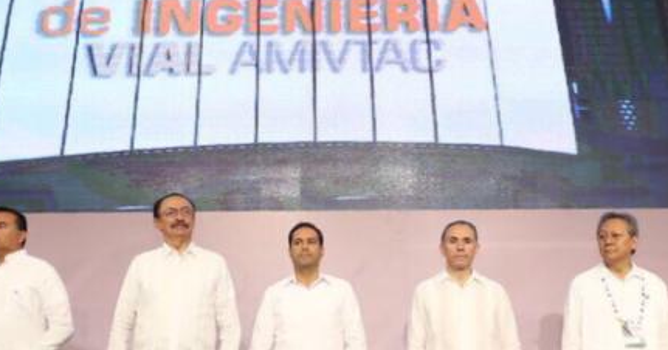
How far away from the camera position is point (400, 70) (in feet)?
17.8

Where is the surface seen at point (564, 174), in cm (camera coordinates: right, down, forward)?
(105, 0, 539)

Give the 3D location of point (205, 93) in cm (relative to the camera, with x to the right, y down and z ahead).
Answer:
(-60, -38, 540)

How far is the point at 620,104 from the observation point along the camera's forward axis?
5440 mm

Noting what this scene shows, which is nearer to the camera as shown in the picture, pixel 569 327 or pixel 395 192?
pixel 569 327

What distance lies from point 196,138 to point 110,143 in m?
0.40

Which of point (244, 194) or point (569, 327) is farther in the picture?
point (244, 194)

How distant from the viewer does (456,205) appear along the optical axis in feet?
17.8

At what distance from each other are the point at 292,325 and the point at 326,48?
1.55 meters

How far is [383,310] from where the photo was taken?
5.41 metres

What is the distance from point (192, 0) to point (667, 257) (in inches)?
98.4

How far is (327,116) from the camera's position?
5.39 m

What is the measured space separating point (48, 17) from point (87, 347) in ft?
5.18

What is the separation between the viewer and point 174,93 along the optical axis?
5.40 meters

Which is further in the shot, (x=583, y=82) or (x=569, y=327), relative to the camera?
(x=583, y=82)

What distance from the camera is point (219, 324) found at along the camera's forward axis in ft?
14.7

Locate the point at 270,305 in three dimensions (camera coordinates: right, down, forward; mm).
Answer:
(-246, 506, 4484)

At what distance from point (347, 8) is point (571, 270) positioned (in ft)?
5.22

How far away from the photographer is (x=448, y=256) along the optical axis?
14.9 feet

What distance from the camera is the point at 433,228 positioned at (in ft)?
17.8

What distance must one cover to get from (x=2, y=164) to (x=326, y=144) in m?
1.52
